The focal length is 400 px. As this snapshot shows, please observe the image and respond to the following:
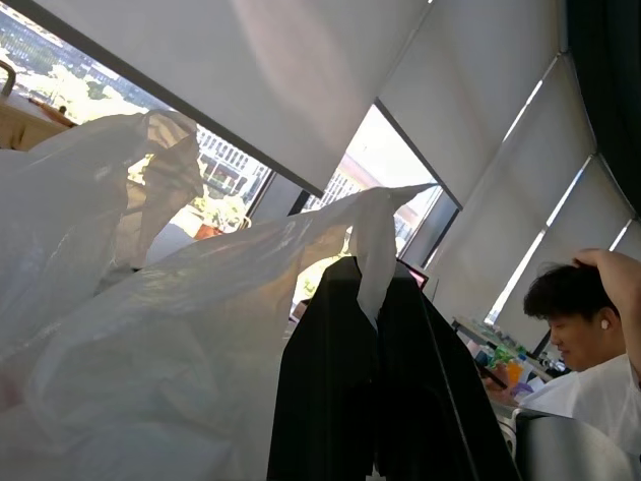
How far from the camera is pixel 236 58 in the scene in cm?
86.2

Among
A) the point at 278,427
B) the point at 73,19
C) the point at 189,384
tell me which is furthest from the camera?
the point at 73,19

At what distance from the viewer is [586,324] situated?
0.84 metres

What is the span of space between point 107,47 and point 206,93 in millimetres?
202

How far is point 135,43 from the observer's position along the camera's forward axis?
0.74 meters

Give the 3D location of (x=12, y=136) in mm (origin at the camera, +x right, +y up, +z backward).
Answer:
(-320, 108, -416)

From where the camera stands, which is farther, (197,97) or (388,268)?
(197,97)

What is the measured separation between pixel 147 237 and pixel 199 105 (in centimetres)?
76.0

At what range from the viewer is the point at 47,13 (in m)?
0.65

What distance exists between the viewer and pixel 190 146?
206 millimetres

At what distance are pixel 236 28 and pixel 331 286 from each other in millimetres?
901

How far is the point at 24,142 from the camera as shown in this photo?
42.9cm

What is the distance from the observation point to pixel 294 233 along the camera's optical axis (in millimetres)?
104

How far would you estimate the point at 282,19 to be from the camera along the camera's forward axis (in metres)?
0.88

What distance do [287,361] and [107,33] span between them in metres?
0.83

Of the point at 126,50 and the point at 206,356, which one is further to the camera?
the point at 126,50

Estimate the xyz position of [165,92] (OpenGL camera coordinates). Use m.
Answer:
(-0.315, 0.301, -0.815)

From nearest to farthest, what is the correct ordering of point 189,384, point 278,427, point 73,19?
1. point 278,427
2. point 189,384
3. point 73,19

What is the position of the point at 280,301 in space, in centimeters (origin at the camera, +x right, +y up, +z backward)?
(-1.0, -1.6, -10.5)

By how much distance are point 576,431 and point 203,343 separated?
21.0 cm

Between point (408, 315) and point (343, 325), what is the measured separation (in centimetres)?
1.1

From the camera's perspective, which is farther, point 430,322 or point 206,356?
point 206,356

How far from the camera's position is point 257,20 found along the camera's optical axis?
33.59 inches
